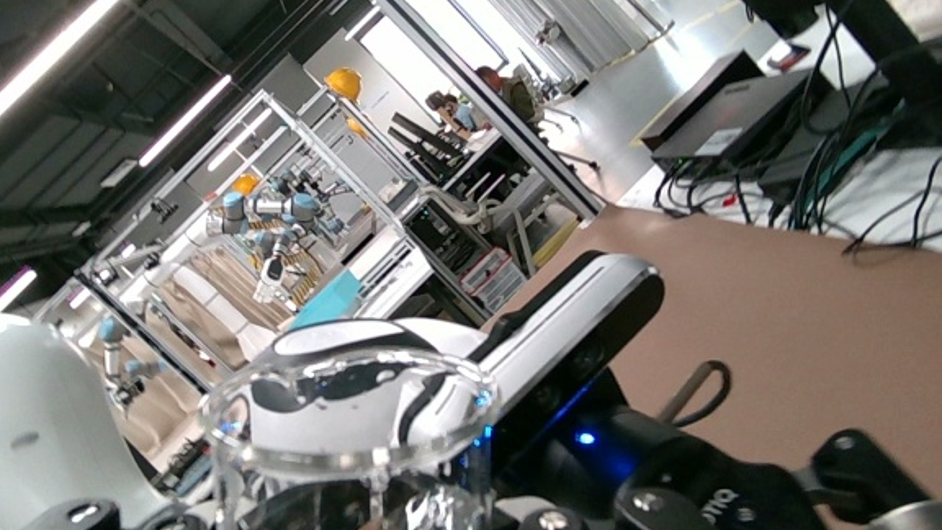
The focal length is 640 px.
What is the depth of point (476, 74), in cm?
118.1
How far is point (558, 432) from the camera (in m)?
0.20
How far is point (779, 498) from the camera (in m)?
0.17
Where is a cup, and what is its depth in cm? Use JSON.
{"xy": [350, 455], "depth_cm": 10.5}
